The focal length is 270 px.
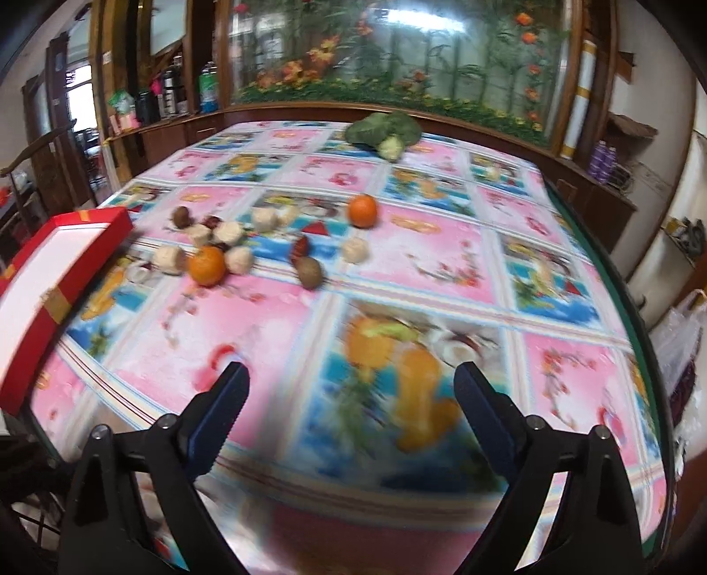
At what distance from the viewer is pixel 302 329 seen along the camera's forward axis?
178 millimetres

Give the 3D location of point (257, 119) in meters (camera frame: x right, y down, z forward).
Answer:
(-0.488, -0.907, 1.165)

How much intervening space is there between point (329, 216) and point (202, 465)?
0.838 feet

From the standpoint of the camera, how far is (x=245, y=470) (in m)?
0.109

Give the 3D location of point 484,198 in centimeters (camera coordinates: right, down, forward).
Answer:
(20.0, -14.0, 35.6)

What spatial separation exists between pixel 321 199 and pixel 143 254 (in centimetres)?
21.2

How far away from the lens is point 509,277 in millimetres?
230

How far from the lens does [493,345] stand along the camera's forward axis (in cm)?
17.5

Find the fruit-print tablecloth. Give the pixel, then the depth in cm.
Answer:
(433, 248), 25.1 cm

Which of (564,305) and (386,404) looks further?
(564,305)

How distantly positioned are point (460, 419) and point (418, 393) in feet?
0.101

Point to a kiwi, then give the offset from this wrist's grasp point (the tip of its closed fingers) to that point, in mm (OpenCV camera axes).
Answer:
(309, 270), offset (-30, -52, 64)

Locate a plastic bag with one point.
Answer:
(681, 336)

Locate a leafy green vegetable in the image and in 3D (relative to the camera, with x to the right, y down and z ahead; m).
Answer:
(385,133), at (0.057, -0.264, 0.397)

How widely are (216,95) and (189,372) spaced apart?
1593 millimetres

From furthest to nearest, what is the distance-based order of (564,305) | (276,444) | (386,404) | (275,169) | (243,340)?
(275,169)
(564,305)
(243,340)
(386,404)
(276,444)

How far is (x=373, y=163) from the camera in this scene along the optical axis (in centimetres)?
40.6

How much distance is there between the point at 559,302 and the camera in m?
0.210

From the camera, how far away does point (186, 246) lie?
9.32 inches

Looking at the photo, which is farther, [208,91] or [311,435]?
[208,91]

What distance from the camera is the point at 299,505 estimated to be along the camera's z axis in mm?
100
